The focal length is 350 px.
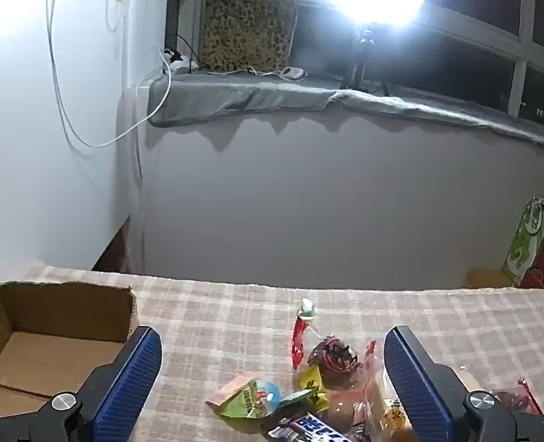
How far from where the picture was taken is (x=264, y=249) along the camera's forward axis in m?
0.870

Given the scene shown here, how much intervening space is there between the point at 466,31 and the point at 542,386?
5.206 feet

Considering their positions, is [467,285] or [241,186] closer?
[241,186]

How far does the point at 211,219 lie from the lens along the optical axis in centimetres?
83.3

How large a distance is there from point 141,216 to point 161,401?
639mm

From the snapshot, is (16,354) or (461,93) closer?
(16,354)

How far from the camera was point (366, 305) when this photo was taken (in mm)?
391

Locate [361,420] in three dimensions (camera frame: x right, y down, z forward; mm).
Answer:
(74, 164, 248)

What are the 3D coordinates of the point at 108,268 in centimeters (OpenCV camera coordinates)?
(-41.1, 11.5, 80.1)

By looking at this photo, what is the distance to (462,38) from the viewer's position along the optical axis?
1.281 m

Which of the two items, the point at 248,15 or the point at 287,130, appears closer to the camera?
the point at 287,130

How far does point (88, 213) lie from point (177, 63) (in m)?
0.562

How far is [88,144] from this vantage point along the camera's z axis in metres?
0.571

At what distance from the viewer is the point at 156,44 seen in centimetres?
83.6

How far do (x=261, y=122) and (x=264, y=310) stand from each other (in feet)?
1.580

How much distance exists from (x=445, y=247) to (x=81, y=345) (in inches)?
35.25

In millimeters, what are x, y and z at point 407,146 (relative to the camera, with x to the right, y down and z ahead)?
(317, -178, 762)

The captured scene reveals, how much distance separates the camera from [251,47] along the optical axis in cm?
125.5

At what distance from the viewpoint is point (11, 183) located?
356mm

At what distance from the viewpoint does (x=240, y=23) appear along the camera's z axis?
3.986 ft

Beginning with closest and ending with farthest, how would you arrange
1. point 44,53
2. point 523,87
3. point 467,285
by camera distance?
point 44,53 → point 467,285 → point 523,87

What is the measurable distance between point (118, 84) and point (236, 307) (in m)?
0.566

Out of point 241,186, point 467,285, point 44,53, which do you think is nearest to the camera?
point 44,53
